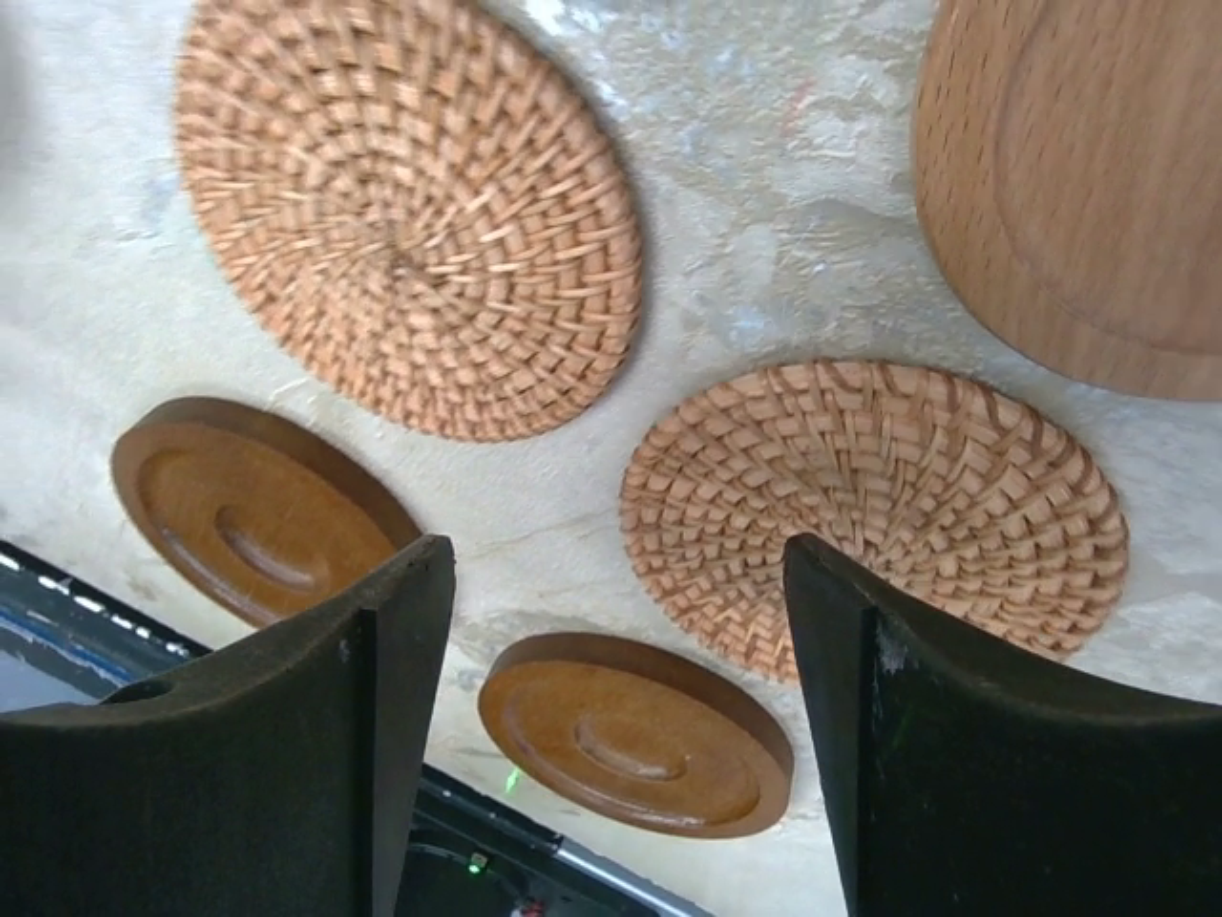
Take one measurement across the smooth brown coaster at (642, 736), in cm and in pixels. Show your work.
True size ≈ 10.3 cm
Edges: (489, 675), (787, 794)
Apparent size = √((787 − 489)² + (794 − 675)²) = 321 px
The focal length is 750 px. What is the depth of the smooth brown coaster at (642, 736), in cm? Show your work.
Distance from the camera = focal length × true size ÷ apparent size = 750 × 10.3 ÷ 321 = 24.1 cm
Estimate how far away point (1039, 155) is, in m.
0.104
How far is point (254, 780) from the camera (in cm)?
7.0
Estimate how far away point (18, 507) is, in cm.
29.8
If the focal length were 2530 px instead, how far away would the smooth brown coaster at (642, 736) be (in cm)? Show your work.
Distance from the camera = focal length × true size ÷ apparent size = 2530 × 10.3 ÷ 321 = 81.2 cm
